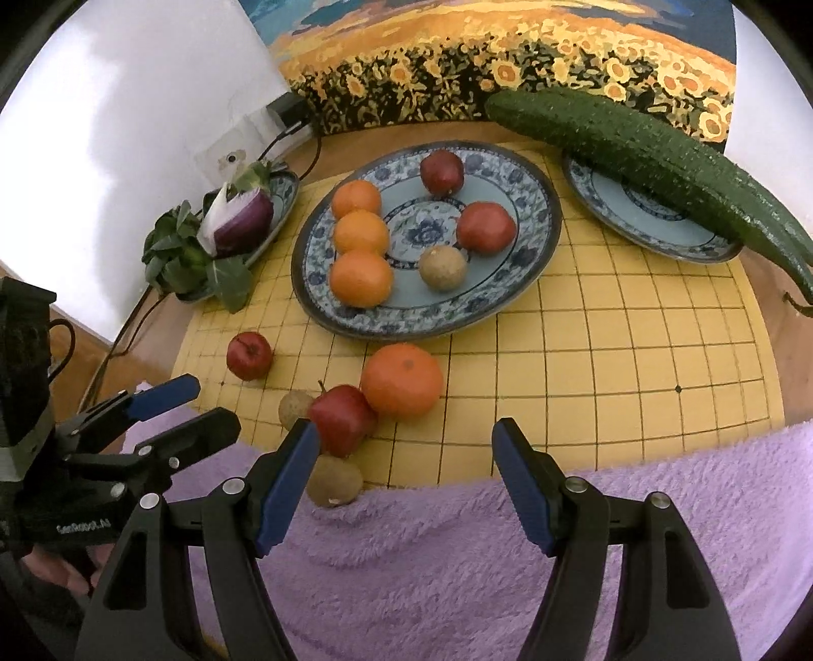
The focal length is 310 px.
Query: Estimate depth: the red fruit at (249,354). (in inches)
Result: Looks like 6.6 inches.
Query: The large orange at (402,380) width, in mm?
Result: Something like 33 millimetres.
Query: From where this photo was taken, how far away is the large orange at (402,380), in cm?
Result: 12.5 centimetres from the camera.
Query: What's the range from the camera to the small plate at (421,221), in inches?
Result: 7.7 inches from the camera.
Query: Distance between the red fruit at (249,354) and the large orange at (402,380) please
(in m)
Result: About 0.102 metres.
